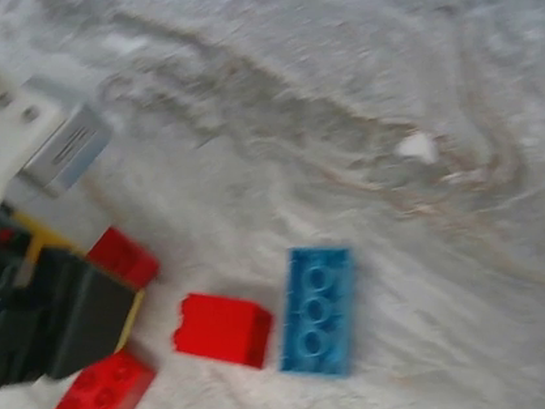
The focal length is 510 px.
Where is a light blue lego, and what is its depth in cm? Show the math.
Pixel: (319, 309)
Edge pixels: (314, 373), (325, 247)
Span in the image = sqrt((325 - 314)^2 + (373 - 247)^2) = 126 px
True span: about 6.3 cm
Distance = focal length * true span / span in the image = 510 * 6.3 / 126 = 25.5 cm
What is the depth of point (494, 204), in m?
0.263
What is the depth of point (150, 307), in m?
0.301
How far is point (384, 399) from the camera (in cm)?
25.2
